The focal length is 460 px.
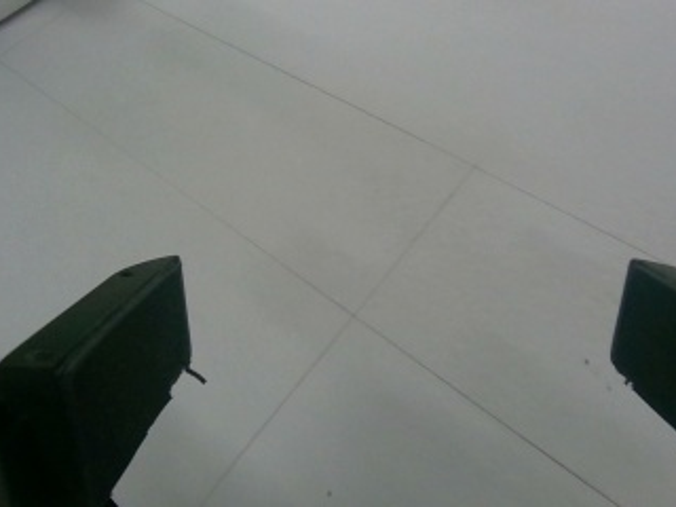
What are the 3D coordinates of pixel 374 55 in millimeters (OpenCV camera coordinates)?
(21, -113, 261)

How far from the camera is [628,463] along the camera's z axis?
0.501 feet

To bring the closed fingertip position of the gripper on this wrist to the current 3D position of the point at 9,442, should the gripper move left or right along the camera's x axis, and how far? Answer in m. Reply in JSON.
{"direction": "left", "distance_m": 0.054}

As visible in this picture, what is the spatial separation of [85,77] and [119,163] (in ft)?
0.268

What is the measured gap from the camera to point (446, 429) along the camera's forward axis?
16.7 cm

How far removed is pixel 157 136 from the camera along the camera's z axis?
258 mm

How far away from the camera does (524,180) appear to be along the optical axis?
21.0cm

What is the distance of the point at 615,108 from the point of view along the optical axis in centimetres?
22.0

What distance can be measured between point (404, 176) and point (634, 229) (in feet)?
0.338

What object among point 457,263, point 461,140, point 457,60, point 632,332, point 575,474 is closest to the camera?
point 632,332

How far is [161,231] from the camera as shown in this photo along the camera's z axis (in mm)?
228

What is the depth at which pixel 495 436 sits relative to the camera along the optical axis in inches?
6.44

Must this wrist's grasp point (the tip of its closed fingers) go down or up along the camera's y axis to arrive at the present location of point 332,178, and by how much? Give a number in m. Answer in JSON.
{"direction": "up", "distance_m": 0.043}

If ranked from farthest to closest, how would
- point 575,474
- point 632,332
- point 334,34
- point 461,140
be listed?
1. point 334,34
2. point 461,140
3. point 575,474
4. point 632,332

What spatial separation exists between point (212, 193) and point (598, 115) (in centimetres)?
19.6

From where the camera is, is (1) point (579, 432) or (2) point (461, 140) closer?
(1) point (579, 432)

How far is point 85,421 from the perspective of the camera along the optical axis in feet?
0.204

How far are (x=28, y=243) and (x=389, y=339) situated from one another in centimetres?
18.9

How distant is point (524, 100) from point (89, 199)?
0.231m

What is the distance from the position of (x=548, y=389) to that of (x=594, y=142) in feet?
0.399

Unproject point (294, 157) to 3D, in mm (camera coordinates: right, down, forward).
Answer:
(-22, -49, 237)

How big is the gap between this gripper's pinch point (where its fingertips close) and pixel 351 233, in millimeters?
101

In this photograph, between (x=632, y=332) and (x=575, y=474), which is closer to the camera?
(x=632, y=332)

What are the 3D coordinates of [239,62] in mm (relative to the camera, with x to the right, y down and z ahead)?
(-58, -114, 276)

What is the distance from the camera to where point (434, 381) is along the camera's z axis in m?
0.176

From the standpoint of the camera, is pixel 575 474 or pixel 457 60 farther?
pixel 457 60

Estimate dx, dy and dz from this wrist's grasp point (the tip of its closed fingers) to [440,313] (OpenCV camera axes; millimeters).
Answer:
(29, 18, 76)
